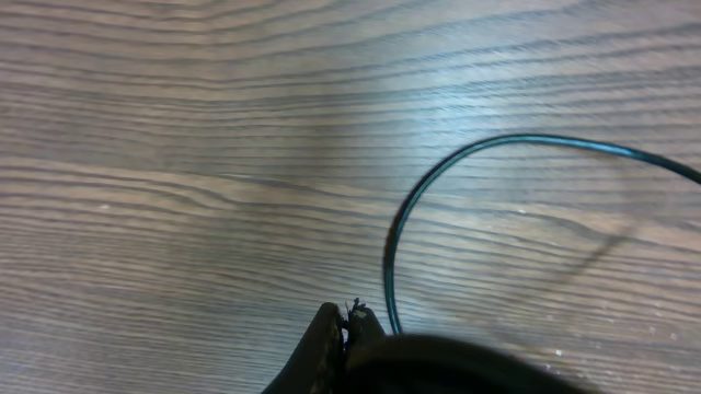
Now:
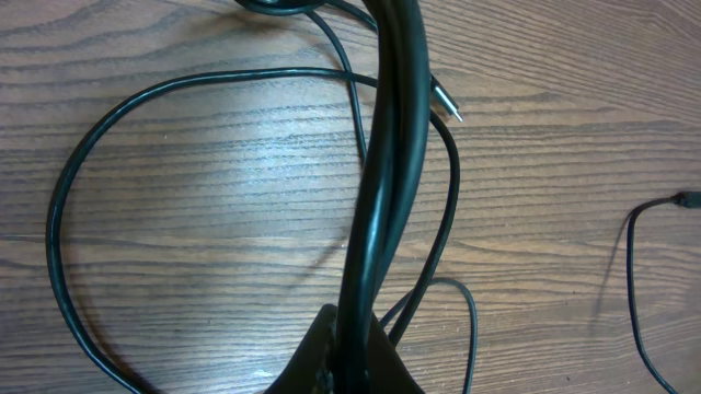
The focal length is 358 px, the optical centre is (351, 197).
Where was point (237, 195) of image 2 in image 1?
[410, 147]
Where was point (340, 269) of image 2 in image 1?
[516, 238]
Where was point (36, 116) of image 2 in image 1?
[245, 71]
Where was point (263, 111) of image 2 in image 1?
[442, 56]
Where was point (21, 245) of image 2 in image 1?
[231, 183]
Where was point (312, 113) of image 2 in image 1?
[497, 56]
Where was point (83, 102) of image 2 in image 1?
[279, 56]
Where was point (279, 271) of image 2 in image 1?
[448, 232]
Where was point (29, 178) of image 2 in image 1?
[238, 126]
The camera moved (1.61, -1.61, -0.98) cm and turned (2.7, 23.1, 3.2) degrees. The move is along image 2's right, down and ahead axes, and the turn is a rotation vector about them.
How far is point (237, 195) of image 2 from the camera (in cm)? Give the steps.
In image 1: (410, 147)
Lens distortion: small
With the camera's turn undone = (410, 147) rotated by (-2.7, -23.1, -3.2) degrees = (261, 164)
Parallax in y = 164 − 195 = -31 px
Pixels from centre = 164 − 197 = -33 px
Depth = (focal length × move down − pixels from centre × move ahead) / parallax = (358 × (-1.61) − (-33) × (-0.98)) / (-31) = (-576.38 − 32.34) / (-31) = -608.72 / (-31) = 19.6 cm
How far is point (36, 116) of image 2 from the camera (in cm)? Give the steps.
In image 1: (245, 71)
Lens distortion: small
With the camera's turn undone = (245, 71) rotated by (-2.7, -23.1, -3.2) degrees = (50, 74)
Parallax in y = 74 − 116 = -42 px
Pixels from centre = 74 − 197 = -123 px
Depth = (focal length × move down − pixels from centre × move ahead) / parallax = (358 × (-1.61) − (-123) × (-0.98)) / (-42) = (-576.38 − 120.54) / (-42) = -696.92 / (-42) = 16.6 cm
